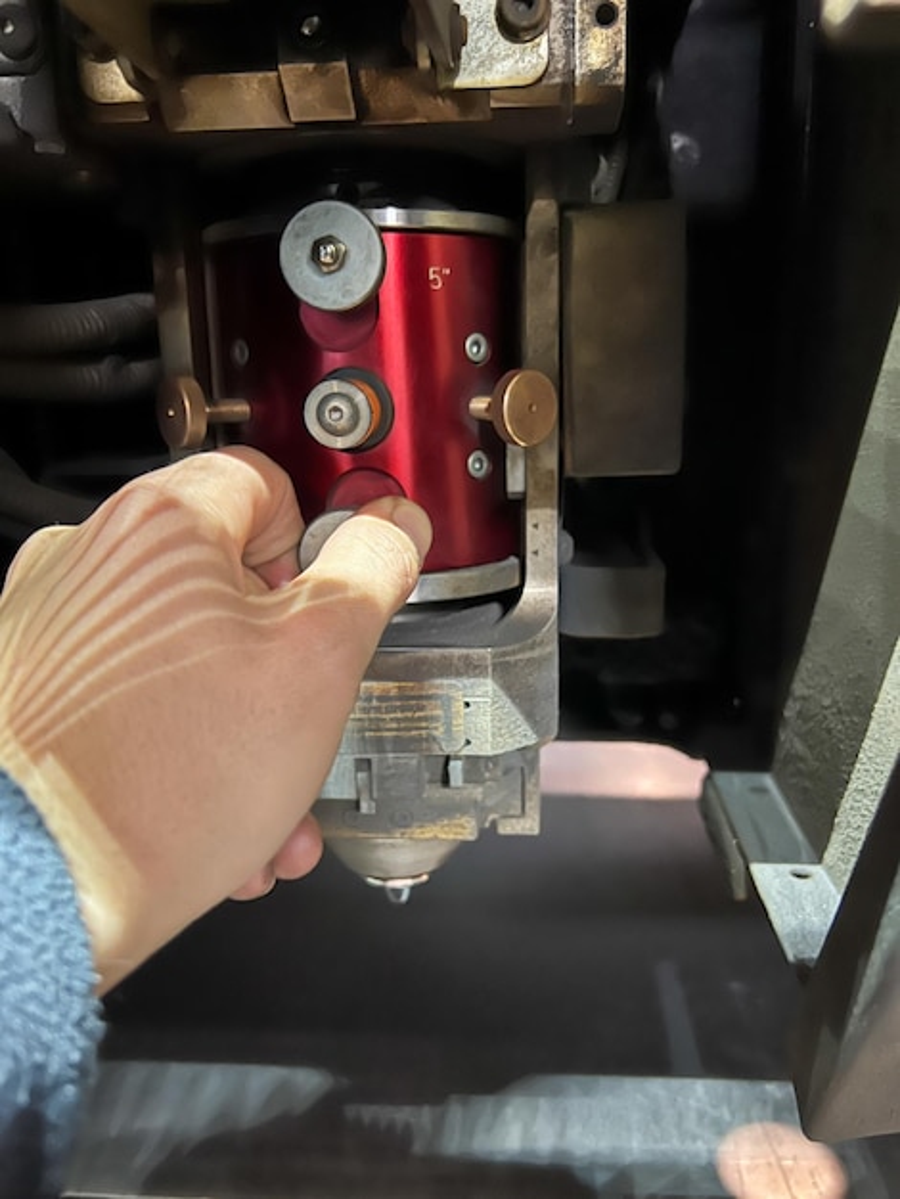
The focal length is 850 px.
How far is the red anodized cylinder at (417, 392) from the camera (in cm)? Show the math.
Opposite edges: (429, 210), (429, 572)
Actual size ≈ 9.0 cm
Size in pixels = 572 - 210 = 362 px
Depth = focal length × actual size / size in pixels = 850 × 9.0 / 362 = 21.1 cm
